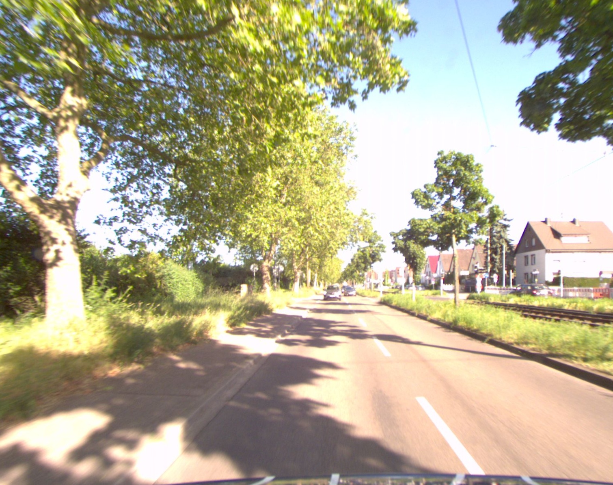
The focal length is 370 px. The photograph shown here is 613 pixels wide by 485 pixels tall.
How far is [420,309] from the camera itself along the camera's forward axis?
17.1 meters

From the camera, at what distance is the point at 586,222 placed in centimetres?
5459

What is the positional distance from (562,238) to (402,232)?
41.5m

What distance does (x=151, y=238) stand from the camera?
11.0m

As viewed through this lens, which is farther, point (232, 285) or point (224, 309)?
point (232, 285)

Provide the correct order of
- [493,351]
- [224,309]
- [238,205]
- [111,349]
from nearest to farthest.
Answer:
1. [111,349]
2. [493,351]
3. [238,205]
4. [224,309]

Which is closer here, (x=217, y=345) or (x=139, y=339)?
(x=139, y=339)

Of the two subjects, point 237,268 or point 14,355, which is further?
point 237,268

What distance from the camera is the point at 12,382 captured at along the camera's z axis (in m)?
5.07

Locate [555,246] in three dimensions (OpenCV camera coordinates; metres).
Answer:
(36.04, 0.59, 50.67)

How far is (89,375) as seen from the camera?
5.58 m

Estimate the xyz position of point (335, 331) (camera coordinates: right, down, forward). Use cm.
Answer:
(108, 319, 1292)

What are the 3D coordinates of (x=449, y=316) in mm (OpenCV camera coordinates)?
(5373, 2776, 13156)

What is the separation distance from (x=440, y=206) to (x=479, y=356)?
9.89m

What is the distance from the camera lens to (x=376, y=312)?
824 inches

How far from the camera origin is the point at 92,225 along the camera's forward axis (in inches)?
424

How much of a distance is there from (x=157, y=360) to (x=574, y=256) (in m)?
59.9

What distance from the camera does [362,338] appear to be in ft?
36.0

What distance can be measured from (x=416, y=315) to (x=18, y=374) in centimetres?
1527

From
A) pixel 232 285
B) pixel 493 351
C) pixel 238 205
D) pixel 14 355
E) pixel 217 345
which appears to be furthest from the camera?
pixel 232 285

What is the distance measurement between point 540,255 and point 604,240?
900 cm

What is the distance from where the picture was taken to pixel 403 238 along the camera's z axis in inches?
981

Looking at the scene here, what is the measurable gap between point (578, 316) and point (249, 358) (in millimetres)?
17290
